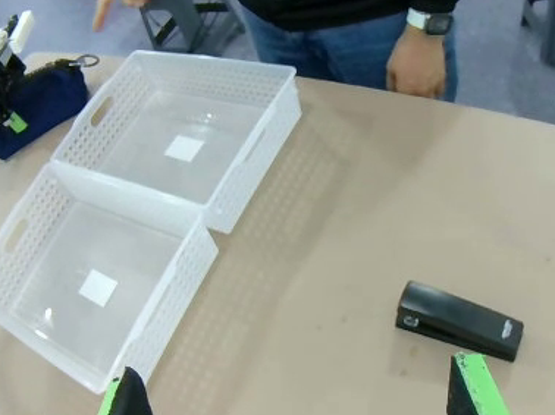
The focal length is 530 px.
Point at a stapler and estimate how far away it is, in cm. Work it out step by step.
Location: (458, 320)
Opposite edges: (400, 302), (520, 340)
Size in pixels = √((520 − 400)² + (340 − 302)²) = 126 px
True size ≈ 11.2 cm
Distance = focal length × true size / size in pixels = 530 × 11.2 / 126 = 47.1 cm
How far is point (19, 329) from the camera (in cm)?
53.4
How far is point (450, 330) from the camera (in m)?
0.461
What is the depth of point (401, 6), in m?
0.736
